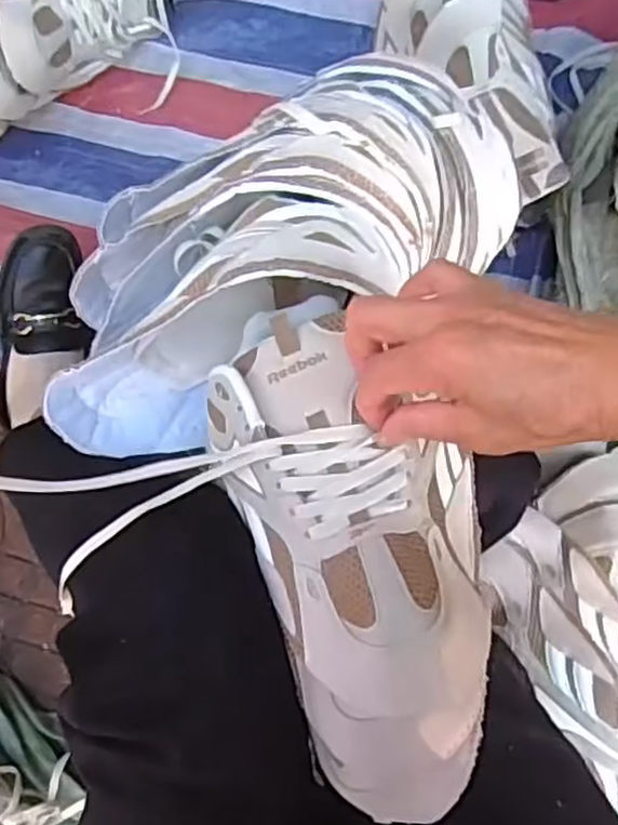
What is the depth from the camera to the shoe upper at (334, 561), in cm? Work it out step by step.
Edges: (277, 310), (446, 812)
Actual size across the view ≈ 27.6 cm
Apparent size = √((446 − 277)² + (812 − 310)²) = 530 px
Focal length ≈ 740 px
Depth = focal length × actual size ÷ apparent size = 740 × 27.6 ÷ 530 = 38.5 cm
